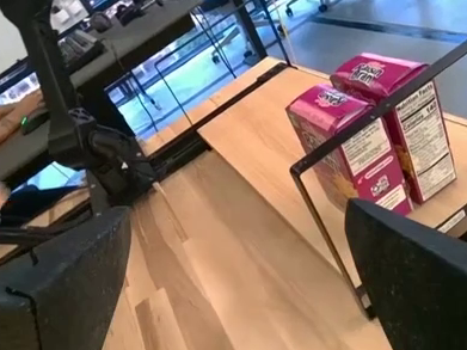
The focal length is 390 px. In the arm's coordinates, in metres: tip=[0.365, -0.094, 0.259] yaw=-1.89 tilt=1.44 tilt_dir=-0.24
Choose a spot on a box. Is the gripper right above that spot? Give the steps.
Box: pixel (357, 171)
Where the gripper would land: below the image
Gap right in the image ≈ 0.054 m
Gap up in the image ≈ 0.164 m
Image right, in the arm's axes = (cos(yaw), sin(yaw)) = (cos(-1.89), sin(-1.89)) = (-0.314, -0.949)
Image up, in the arm's axes = (-sin(yaw), cos(yaw)) = (0.949, -0.314)
Move = gap right × image right + gap up × image up = 0.054 × (-0.314, -0.949) + 0.164 × (0.949, -0.314) = (0.139, -0.103) m
New position = tip + move = (0.365, -0.094) + (0.139, -0.103) = (0.504, -0.197) m
Distance to move = √(0.139² + (-0.103)²) = 0.173 m
Lined up (within 0.02 m)? 0.173 ≥ 0.02, so no
